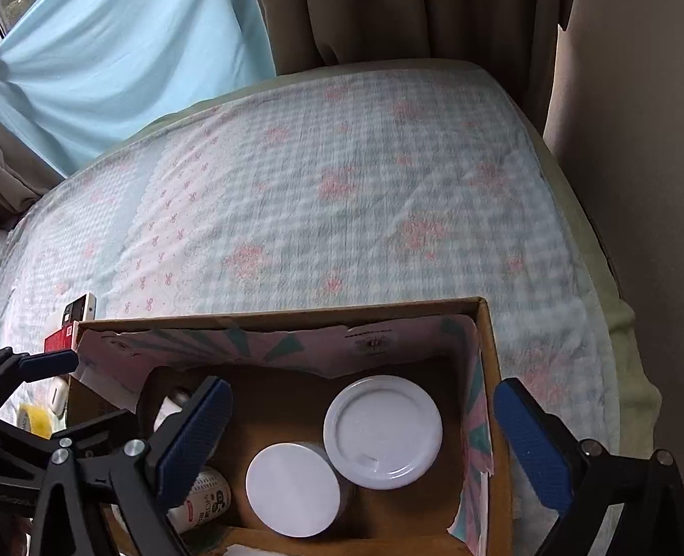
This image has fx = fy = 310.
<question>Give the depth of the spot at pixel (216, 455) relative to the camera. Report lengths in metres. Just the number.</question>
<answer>0.219</answer>
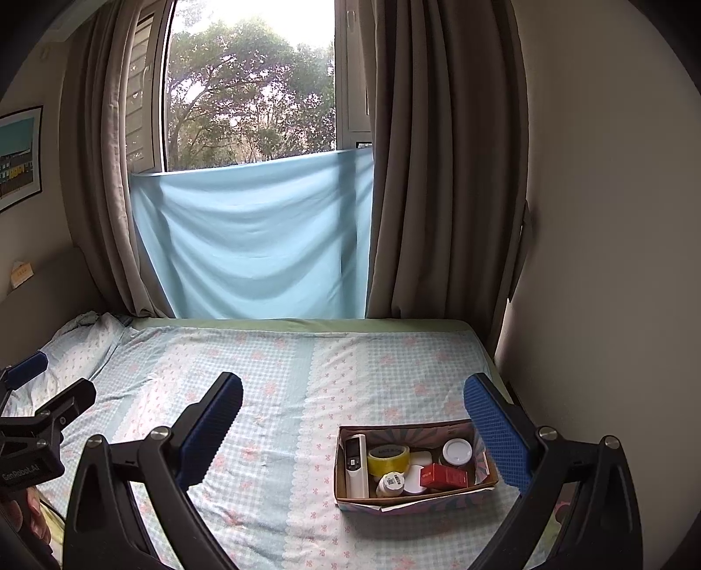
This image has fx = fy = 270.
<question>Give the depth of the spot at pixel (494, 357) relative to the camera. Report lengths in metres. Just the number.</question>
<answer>1.058</answer>
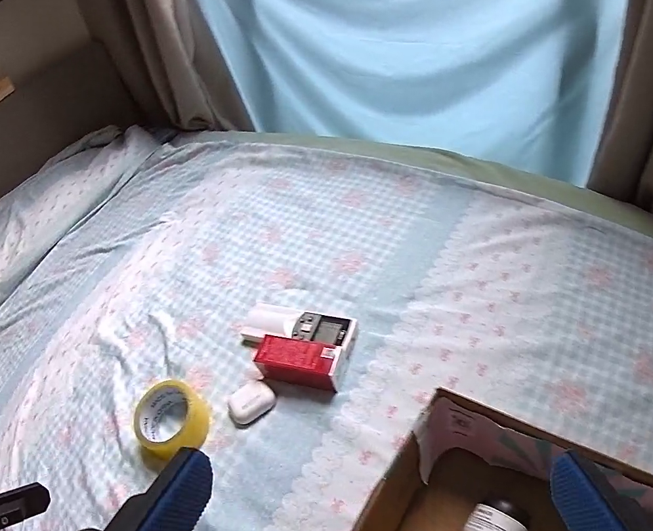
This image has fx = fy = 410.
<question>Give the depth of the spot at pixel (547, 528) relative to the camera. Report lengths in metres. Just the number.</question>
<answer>0.279</answer>
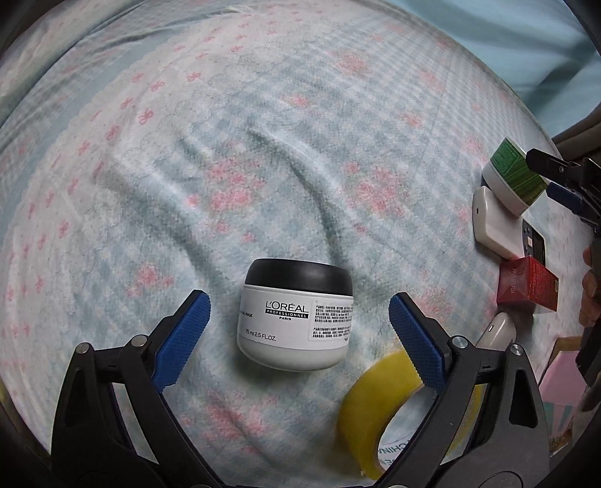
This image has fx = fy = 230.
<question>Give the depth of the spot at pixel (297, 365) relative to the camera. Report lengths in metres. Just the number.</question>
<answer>0.083</answer>
